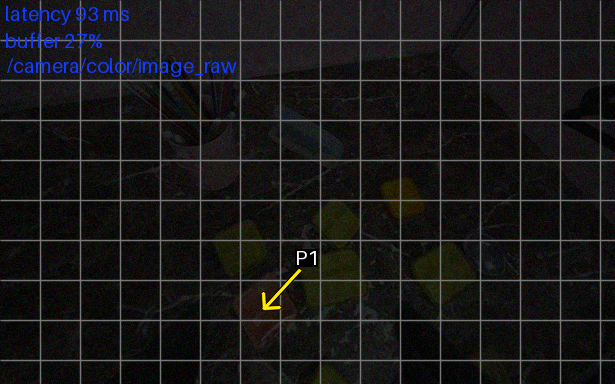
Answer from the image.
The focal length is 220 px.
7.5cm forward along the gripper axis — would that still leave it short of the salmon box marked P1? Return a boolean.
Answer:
true
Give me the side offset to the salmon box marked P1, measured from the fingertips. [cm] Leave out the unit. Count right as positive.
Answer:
-4.9
